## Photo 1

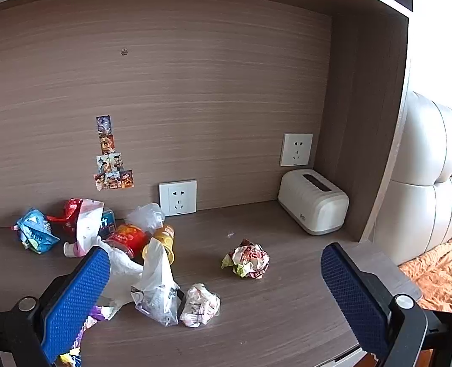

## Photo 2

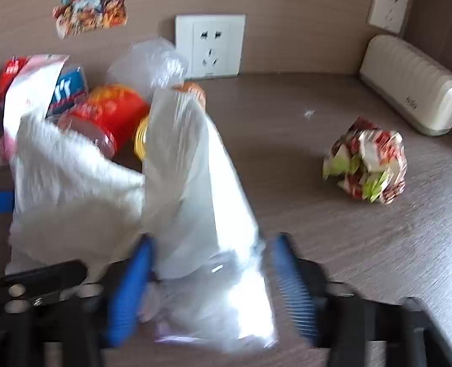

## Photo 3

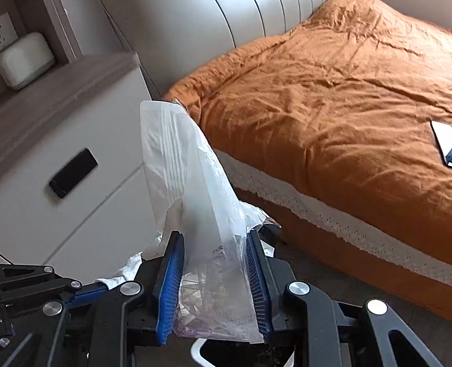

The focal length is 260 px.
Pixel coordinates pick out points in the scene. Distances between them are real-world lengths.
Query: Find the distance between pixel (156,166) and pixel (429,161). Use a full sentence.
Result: Pixel (429,161) lies at a distance from pixel (156,166) of about 22.9 inches.
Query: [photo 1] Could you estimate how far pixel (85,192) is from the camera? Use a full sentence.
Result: Relative to the camera, pixel (85,192) sits at a depth of 20.3 inches.
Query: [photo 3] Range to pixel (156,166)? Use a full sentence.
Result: Pixel (156,166) has a depth from the camera of 4.6 inches.
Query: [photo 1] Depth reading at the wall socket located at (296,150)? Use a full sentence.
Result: From where the picture was taken, the wall socket located at (296,150) is about 25.4 inches away.
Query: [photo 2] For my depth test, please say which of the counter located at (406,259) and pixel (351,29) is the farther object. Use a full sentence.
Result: Of the counter located at (406,259) and pixel (351,29), the more remote from the camera is pixel (351,29).
